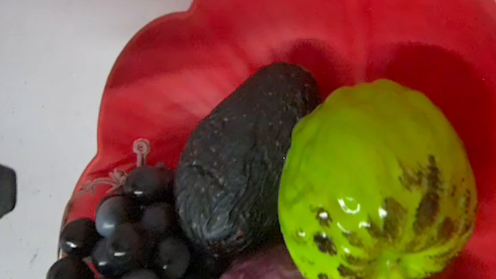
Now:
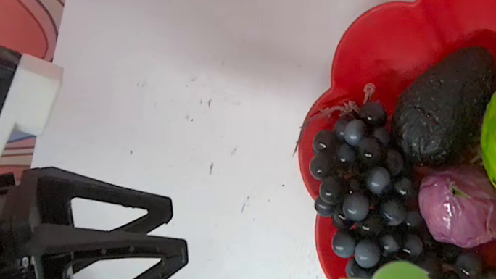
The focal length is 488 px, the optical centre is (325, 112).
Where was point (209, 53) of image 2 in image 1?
[6, 130]
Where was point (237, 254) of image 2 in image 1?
out of view
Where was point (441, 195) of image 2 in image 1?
out of view
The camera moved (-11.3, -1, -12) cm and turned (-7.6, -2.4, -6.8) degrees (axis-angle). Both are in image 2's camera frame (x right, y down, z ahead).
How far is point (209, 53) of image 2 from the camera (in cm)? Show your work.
Match in image 1: (6, 130)
Lens distortion: small
Corrected for the turn = (6, 130) rotated by (7.6, 2.4, 6.8) degrees = (36, 29)
Shift in x = 36 - 209 = -173 px
Pixels from centre = 36 - 325 = -289 px
Depth = (focal length * move right - pixels from centre * move ahead) / shift = (488 * (-11.3) - (-289) * (-12)) / (-173) = (-5514.4 - 3468) / (-173) = -8982.4 / (-173) = 51.9 cm
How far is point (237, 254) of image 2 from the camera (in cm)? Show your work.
Match in image 1: out of view, so can't triangulate
Depth by eye ~ 48.3 cm
